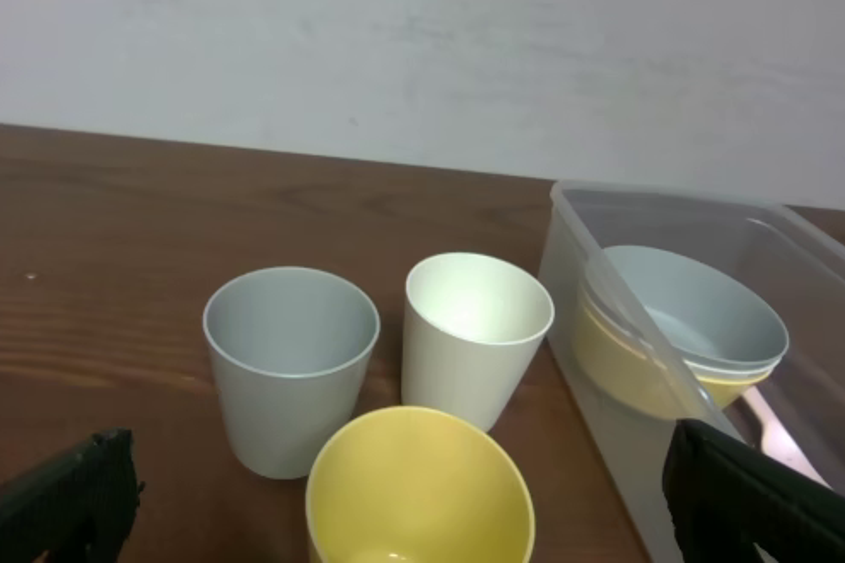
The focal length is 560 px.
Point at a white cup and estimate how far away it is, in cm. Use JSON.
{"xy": [478, 309], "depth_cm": 32.2}
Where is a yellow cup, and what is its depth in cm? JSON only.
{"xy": [417, 495], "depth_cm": 22.6}
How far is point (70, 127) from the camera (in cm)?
57.2
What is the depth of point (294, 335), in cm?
29.5
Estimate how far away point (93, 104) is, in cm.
56.1
